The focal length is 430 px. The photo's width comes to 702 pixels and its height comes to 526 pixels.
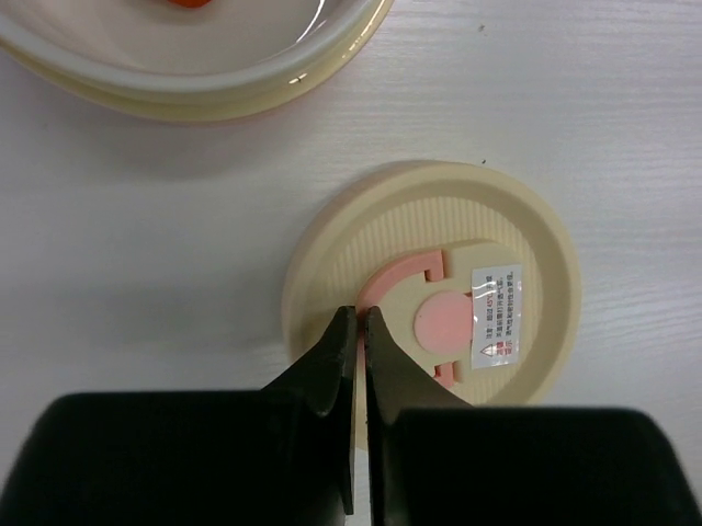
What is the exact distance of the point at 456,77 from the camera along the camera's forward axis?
15.5 cm

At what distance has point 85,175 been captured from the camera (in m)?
0.138

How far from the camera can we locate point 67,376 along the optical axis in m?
0.151

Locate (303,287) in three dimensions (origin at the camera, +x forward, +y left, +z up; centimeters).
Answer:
(14.7, 1.8, -0.8)

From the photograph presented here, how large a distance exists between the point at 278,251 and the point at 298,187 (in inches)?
0.95

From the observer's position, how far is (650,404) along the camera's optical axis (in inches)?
8.29

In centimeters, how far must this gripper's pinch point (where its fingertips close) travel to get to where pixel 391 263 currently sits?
2.3

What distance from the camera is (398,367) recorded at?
92 mm

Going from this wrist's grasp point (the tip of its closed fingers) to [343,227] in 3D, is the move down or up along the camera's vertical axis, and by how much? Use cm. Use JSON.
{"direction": "up", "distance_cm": 3.1}

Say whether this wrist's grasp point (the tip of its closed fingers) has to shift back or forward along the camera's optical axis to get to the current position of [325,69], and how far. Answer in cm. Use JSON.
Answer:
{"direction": "back", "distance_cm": 4.6}

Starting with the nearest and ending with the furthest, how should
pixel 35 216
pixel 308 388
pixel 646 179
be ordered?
pixel 308 388 < pixel 35 216 < pixel 646 179

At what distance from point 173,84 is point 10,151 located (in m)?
0.084

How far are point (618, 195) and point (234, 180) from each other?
156 mm

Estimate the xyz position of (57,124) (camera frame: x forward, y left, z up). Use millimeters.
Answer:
(133, 94, 44)

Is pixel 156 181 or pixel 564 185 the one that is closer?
pixel 156 181

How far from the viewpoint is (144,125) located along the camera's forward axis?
13.8cm

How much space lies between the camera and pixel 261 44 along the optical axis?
13.6 cm

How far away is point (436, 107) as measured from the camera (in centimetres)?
15.6

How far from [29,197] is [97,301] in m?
0.039

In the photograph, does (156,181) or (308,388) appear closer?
(308,388)

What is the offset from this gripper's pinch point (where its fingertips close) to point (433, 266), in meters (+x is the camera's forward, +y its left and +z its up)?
(0.005, -0.027, 0.018)

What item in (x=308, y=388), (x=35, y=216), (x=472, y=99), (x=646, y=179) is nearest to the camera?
(x=308, y=388)

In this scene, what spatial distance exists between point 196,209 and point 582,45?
15.6 cm

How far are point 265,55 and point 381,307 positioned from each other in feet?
0.302

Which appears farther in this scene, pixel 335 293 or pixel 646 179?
pixel 646 179

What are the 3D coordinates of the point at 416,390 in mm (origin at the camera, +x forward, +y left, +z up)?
(79, -11, -24)

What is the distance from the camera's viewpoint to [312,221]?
0.156 meters
